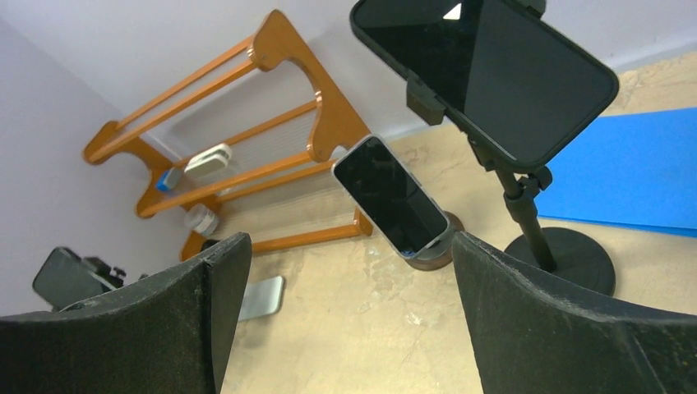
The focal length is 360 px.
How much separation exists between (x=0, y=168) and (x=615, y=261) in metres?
0.929

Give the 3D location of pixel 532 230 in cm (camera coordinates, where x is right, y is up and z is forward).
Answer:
(16.0, -2.5, 32.1)

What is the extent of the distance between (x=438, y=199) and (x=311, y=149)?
20.3 centimetres

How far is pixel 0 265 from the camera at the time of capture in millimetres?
599

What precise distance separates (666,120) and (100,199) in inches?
37.34

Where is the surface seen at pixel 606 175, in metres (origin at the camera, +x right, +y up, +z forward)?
(0.290, 0.032, 0.408)

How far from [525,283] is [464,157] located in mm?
492

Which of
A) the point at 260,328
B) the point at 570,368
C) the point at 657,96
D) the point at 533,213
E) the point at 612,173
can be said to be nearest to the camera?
the point at 570,368

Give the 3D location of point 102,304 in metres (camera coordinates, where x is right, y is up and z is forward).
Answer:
(-0.053, -0.022, 0.074)

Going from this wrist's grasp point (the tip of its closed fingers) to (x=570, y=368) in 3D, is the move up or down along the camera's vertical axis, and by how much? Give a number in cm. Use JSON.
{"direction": "down", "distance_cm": 1.7}

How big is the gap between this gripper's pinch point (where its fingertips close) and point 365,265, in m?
0.398

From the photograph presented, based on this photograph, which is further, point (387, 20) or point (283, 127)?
point (283, 127)

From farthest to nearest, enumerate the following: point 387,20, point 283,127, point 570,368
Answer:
1. point 283,127
2. point 387,20
3. point 570,368

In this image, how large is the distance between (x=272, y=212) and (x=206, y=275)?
0.672 meters

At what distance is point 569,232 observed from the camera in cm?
38.7

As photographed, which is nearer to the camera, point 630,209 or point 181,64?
point 630,209

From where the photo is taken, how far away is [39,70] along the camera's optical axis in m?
0.682

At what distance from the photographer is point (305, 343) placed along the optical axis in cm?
51.5

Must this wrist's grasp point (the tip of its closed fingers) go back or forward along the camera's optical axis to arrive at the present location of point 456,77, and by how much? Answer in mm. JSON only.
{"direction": "forward", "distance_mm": 51}

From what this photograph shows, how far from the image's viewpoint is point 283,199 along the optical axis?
769 millimetres

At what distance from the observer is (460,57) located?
0.665ft

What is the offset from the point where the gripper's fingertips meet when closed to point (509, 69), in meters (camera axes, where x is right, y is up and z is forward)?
(0.087, 0.089, 0.046)

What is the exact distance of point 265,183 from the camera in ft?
2.654

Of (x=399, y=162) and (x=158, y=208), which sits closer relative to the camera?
(x=399, y=162)

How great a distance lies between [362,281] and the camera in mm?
525

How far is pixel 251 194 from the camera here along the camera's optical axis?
0.852 metres

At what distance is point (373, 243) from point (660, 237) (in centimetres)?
34.4
